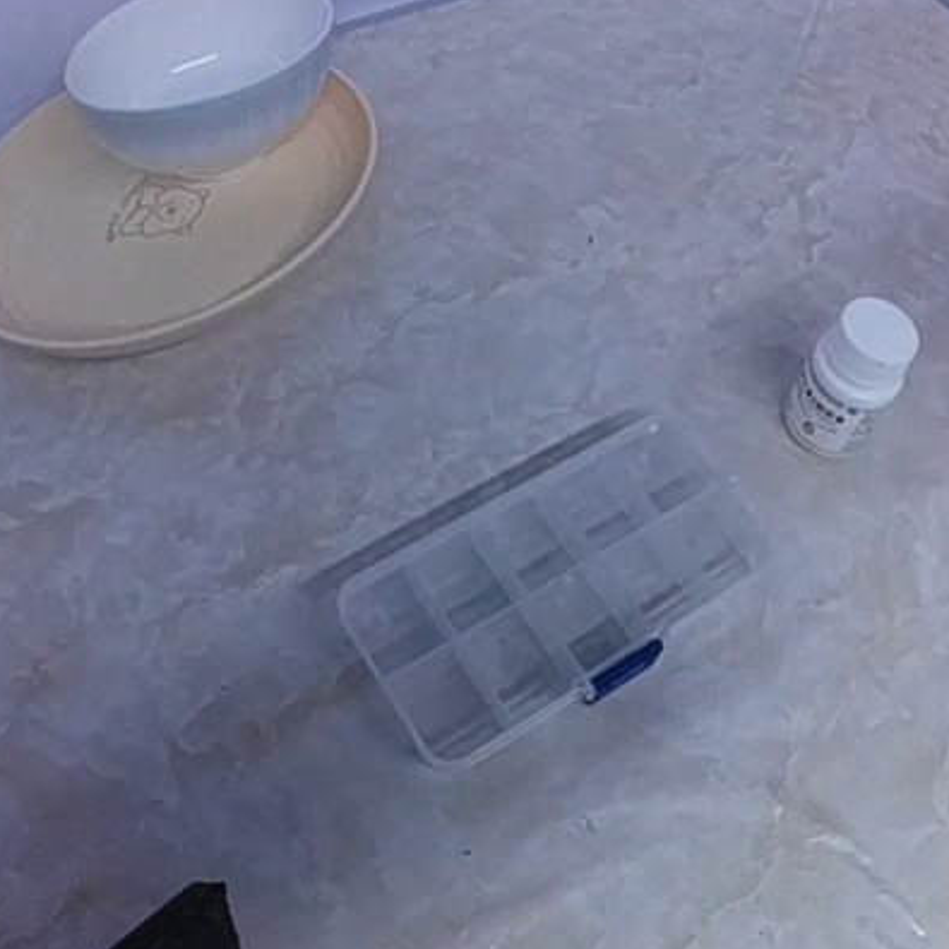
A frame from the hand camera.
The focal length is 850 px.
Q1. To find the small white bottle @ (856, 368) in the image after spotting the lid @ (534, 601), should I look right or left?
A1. Right

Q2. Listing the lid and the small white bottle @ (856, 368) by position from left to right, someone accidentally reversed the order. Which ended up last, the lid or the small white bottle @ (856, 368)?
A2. The lid

